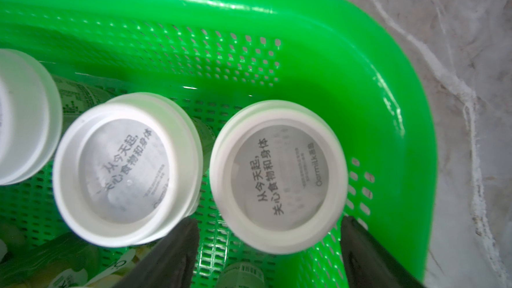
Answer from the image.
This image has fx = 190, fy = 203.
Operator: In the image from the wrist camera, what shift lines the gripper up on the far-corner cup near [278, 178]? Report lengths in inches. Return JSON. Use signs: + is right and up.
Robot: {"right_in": 0.2, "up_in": 0.7}
